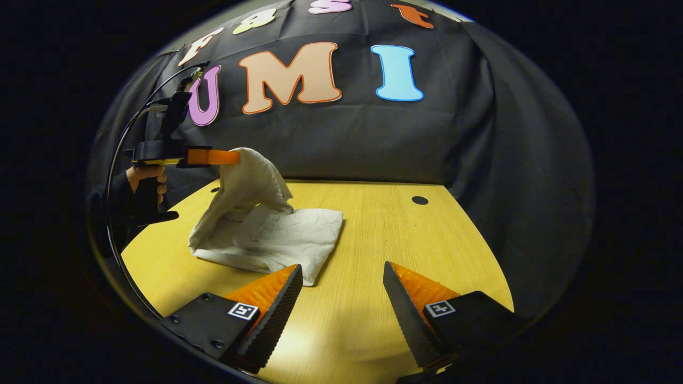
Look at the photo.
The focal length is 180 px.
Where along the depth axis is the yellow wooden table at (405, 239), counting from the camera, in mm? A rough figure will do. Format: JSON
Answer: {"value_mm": 368}
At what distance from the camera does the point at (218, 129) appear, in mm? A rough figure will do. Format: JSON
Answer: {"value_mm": 556}
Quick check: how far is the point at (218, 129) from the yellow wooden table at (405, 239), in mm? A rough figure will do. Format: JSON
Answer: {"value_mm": 853}
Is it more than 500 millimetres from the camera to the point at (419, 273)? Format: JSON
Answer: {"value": false}
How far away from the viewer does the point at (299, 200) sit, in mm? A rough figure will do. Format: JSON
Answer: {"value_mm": 572}
